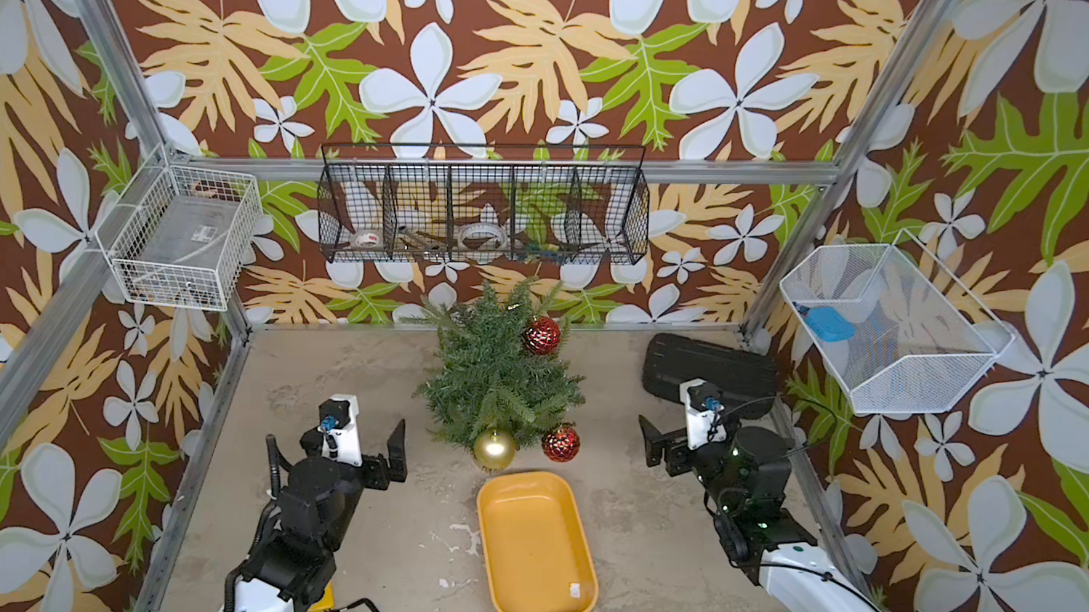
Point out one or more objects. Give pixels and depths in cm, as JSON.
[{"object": "red patterned ornament ball", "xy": [541, 335], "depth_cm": 73.5}, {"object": "yellow plastic tray", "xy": [541, 573], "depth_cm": 85.8}, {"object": "gold ornament ball", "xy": [494, 448], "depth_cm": 73.0}, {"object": "small green christmas tree", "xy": [481, 373], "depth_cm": 78.2}, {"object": "tape roll in basket", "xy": [492, 234], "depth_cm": 99.5}]
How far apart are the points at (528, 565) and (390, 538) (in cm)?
24.1
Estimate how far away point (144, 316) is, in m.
0.90
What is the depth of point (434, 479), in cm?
98.5
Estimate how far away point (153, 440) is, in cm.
92.3
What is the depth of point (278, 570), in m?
0.58
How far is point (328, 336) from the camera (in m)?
1.25
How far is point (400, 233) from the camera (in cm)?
100.7
